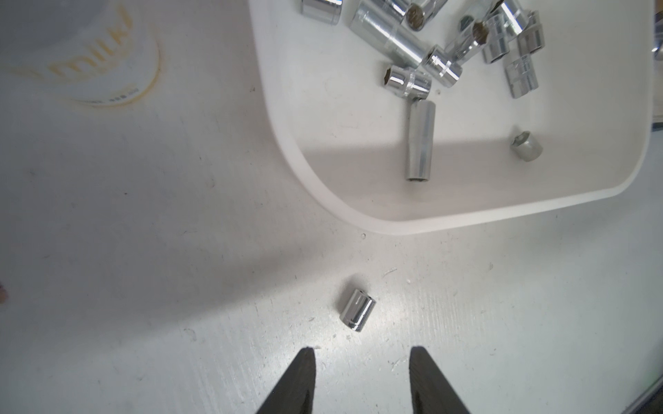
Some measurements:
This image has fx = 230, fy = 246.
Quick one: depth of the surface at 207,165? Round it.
13 centimetres.
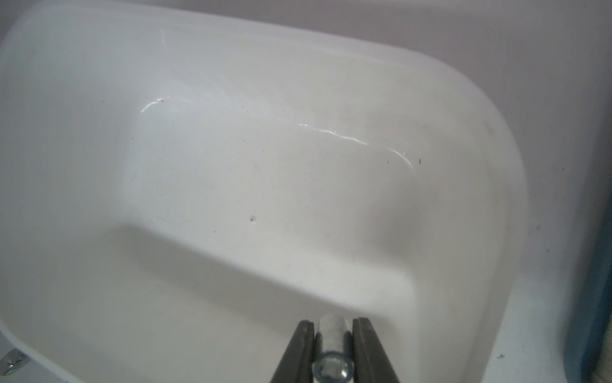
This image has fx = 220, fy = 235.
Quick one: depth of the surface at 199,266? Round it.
17 centimetres.
